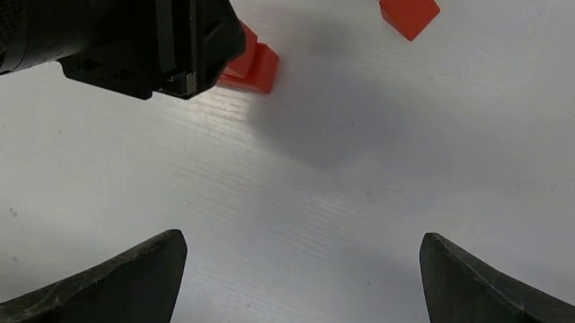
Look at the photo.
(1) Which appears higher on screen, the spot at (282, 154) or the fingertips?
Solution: the spot at (282, 154)
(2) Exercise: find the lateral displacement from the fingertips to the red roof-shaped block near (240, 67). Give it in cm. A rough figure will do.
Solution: 4 centimetres left
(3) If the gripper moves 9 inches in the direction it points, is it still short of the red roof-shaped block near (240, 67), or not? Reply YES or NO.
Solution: NO
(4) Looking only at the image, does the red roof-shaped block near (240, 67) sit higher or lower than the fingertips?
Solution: higher
